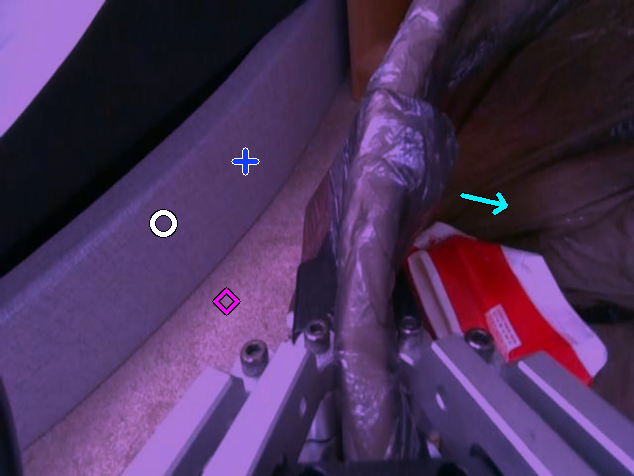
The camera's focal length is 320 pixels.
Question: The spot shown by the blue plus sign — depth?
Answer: 46.0 centimeters

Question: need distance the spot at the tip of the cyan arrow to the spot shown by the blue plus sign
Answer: 33.5 centimeters

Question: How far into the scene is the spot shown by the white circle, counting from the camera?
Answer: 39.9 centimeters

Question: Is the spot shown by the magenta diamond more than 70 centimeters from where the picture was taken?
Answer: nope

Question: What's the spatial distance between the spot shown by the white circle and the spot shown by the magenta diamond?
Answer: 12.5 centimeters

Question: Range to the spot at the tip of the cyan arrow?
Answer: 23.5 centimeters

